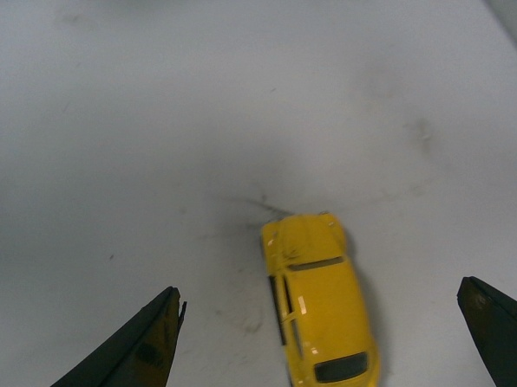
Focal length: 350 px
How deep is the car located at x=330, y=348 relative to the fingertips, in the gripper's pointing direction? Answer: 1.2 inches
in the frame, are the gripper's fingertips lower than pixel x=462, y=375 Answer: no
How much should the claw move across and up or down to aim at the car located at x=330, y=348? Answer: right: 0.6 inches, then down: 2.5 inches
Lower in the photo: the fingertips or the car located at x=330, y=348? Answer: the car located at x=330, y=348
